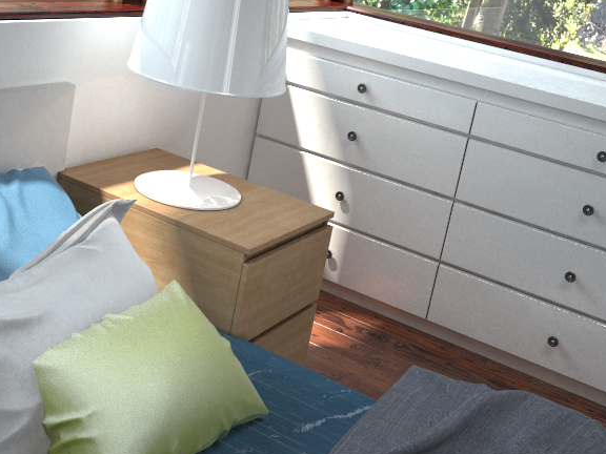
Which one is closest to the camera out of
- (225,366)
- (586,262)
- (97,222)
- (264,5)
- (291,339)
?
(225,366)

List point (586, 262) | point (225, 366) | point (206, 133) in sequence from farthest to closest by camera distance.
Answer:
point (206, 133) → point (586, 262) → point (225, 366)

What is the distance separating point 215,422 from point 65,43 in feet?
3.54

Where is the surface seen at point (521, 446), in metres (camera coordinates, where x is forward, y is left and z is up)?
(1.70, -0.38, -0.38)

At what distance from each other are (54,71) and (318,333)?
1.21 m

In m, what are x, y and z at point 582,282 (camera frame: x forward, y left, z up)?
(2.80, -0.82, -0.16)

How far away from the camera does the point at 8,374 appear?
4.85 feet

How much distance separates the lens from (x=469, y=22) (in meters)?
3.50

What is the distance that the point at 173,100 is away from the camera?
9.00ft

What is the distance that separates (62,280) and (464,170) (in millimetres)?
1540

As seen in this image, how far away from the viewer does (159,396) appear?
1.57 metres

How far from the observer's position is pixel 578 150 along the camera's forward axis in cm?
271

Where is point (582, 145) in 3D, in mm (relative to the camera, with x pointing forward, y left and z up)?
(2702, -813, 240)

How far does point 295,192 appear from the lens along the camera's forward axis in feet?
10.5

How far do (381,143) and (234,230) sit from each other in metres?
0.96

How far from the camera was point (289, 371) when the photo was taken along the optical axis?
81.3 inches

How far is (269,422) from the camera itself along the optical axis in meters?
1.86

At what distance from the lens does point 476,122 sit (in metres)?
2.84

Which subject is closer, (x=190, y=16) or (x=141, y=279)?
(x=141, y=279)

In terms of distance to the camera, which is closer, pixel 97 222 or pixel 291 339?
pixel 97 222

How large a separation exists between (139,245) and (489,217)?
3.82 ft

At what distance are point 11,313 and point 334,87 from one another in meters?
1.73

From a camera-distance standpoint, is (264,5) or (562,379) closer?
(264,5)
